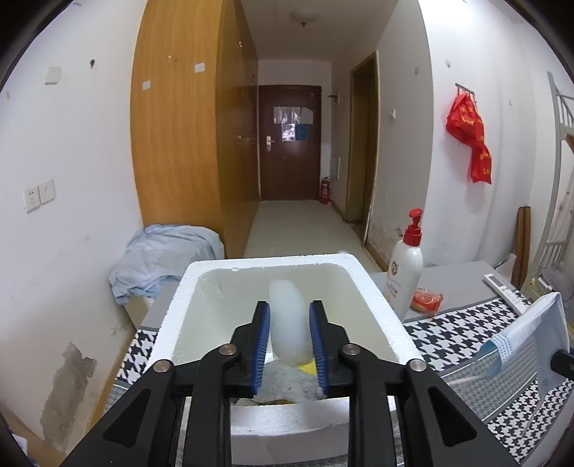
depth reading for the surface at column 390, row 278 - 330 millimetres
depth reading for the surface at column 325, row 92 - 2972 millimetres
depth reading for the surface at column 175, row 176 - 1151 millimetres
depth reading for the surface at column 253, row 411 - 89 millimetres
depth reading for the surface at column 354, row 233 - 2552 millimetres
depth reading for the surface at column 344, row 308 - 206 millimetres
